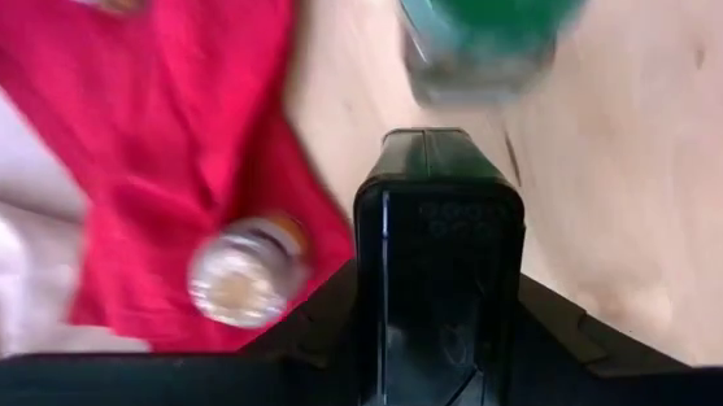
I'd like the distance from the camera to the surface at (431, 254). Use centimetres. 7.4 centimetres
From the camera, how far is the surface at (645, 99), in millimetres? 181 millimetres
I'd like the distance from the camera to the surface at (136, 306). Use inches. 7.9 inches
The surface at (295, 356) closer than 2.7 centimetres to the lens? no
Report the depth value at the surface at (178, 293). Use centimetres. 19.8 centimetres
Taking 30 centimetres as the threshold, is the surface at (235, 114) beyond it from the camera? no
